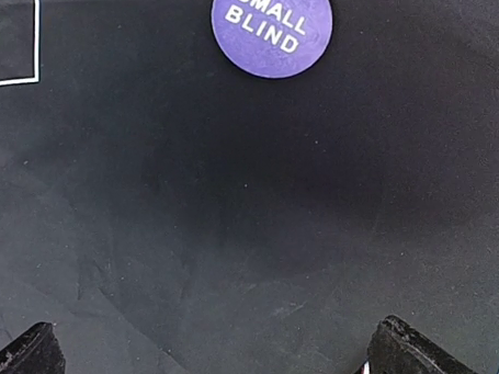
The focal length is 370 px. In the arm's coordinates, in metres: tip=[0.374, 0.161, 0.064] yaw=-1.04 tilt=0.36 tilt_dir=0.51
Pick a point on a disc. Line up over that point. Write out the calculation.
Disc: pixel (272, 4)
Where the gripper would land: (214, 272)
Error right in the image ≈ 0.025 m
Error up in the image ≈ 0.106 m
Image right, in the arm's axes = (cos(yaw), sin(yaw)) = (cos(-1.04), sin(-1.04)) = (0.506, -0.862)
Image up, in the arm's axes = (-sin(yaw), cos(yaw)) = (0.862, 0.506)
Move = error right × image right + error up × image up = 0.025 × (0.506, -0.862) + 0.106 × (0.862, 0.506) = (0.104, 0.032) m
New position = tip + move = (0.374, 0.161) + (0.104, 0.032) = (0.478, 0.193) m
Distance to move = √(0.104² + 0.032²) = 0.109 m
Lined up before the move (within 0.02 m)? 0.109 ≥ 0.02, so no
